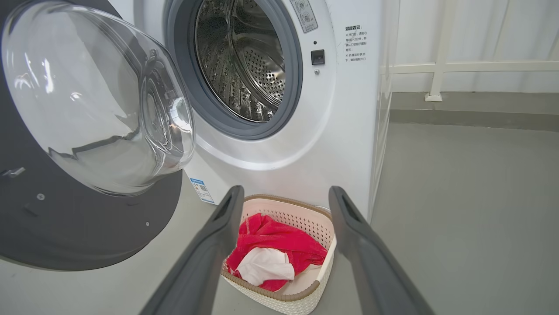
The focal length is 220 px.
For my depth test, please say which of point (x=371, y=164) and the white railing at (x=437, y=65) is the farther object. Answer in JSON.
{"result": "white railing at (x=437, y=65)"}
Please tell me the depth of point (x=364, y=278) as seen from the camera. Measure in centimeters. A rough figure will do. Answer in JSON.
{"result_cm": 7}
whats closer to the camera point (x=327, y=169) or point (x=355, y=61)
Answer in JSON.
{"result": "point (x=355, y=61)"}
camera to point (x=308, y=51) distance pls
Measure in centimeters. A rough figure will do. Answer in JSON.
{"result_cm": 36}
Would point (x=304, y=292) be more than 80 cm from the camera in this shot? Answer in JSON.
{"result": false}
